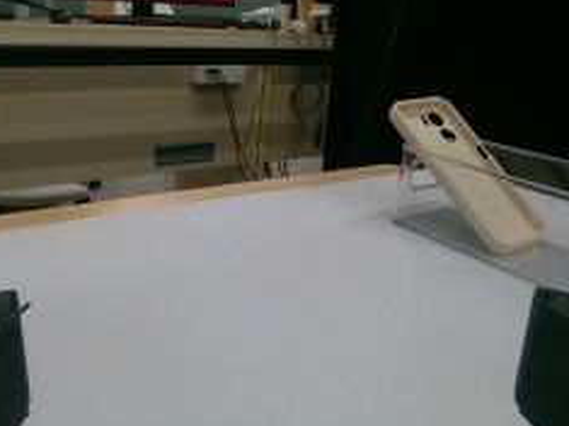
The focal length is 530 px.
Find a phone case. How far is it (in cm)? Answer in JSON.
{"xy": [502, 219], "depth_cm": 44.7}
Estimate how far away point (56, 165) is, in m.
1.489
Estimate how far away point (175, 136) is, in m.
1.618
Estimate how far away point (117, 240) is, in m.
0.429
